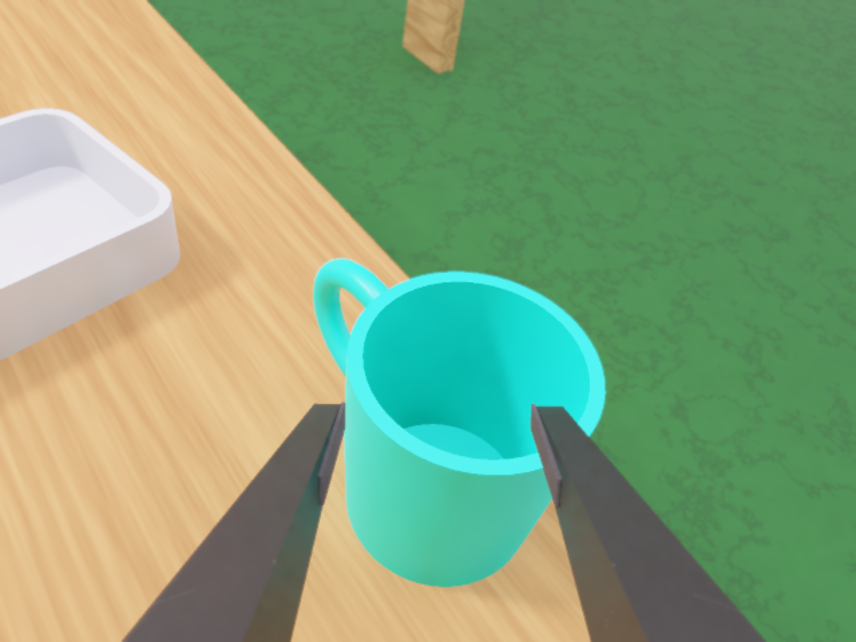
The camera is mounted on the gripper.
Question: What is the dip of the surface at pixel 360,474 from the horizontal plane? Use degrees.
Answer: 87

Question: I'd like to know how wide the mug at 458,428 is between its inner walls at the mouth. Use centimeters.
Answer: 6.5

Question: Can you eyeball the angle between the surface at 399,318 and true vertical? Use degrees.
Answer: 1

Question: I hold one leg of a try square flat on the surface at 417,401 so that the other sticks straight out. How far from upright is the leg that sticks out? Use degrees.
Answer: 86

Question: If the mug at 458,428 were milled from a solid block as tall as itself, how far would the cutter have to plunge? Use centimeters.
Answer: 7.3

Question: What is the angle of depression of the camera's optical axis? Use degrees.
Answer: 46

